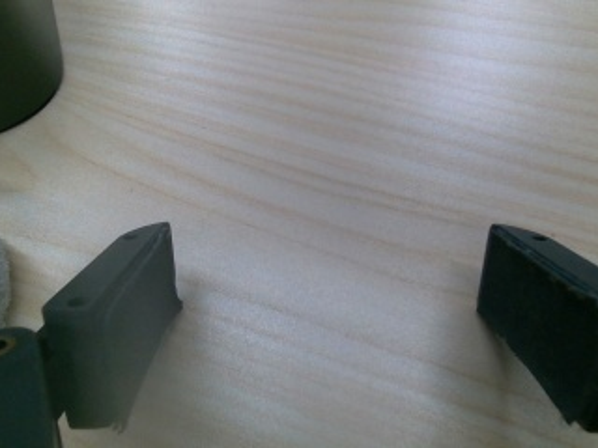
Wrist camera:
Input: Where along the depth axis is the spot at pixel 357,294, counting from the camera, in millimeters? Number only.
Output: 106
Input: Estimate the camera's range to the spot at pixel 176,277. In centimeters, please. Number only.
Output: 10.7
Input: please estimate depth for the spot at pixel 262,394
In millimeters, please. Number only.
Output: 93
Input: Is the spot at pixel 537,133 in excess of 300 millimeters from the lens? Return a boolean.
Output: false
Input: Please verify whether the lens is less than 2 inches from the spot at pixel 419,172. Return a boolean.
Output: false
